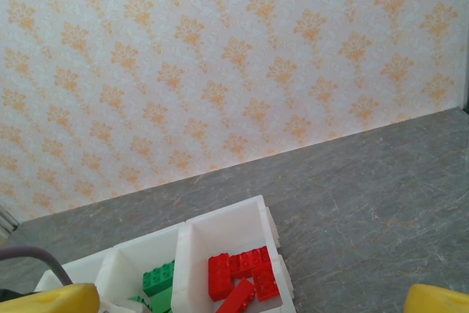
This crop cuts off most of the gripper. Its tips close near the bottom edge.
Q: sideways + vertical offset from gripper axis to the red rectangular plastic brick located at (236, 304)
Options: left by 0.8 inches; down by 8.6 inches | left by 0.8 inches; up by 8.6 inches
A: left by 0.8 inches; down by 8.6 inches
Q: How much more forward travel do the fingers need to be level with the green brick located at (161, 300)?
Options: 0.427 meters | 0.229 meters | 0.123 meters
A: 0.229 meters
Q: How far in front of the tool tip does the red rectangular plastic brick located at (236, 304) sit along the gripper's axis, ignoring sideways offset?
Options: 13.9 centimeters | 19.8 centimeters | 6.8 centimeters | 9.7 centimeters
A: 19.8 centimeters
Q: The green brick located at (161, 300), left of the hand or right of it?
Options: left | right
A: left
